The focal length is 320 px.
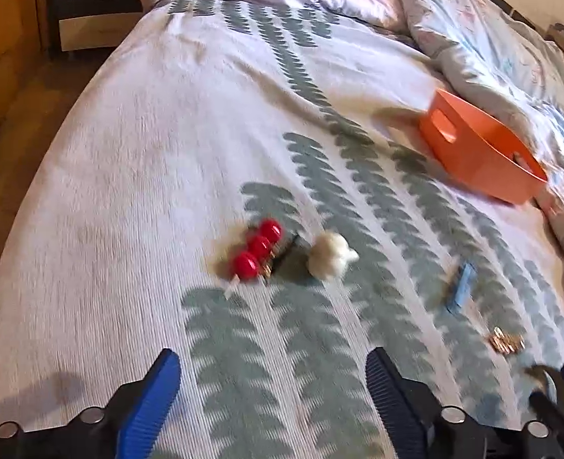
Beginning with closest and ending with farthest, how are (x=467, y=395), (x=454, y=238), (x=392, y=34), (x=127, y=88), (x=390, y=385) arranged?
1. (x=390, y=385)
2. (x=467, y=395)
3. (x=454, y=238)
4. (x=127, y=88)
5. (x=392, y=34)

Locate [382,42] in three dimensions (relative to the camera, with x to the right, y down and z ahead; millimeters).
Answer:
(243, -458, 649)

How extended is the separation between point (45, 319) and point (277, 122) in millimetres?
297

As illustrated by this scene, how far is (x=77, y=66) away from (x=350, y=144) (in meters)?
1.404

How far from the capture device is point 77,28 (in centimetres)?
99.3

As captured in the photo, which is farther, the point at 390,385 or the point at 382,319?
the point at 382,319

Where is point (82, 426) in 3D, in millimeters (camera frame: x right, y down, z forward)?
(-54, 51, 61)

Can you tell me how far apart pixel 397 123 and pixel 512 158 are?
0.232m

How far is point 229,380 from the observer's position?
175 mm

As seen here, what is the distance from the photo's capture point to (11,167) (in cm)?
72.4

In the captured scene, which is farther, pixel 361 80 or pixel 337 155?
pixel 361 80

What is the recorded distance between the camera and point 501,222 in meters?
0.362

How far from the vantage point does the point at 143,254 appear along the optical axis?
20.7 centimetres

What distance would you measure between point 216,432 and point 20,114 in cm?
132.1

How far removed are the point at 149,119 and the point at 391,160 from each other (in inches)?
10.64

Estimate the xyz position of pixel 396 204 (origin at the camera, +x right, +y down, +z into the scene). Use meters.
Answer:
(0.119, -0.028, 0.321)

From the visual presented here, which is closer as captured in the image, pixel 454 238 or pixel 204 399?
pixel 204 399

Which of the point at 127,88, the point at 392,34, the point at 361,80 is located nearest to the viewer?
the point at 127,88

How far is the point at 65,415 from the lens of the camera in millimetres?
133

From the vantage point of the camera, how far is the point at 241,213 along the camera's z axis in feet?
0.838

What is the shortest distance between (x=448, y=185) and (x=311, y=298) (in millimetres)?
251

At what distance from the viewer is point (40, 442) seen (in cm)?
5.2

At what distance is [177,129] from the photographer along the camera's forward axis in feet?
0.955
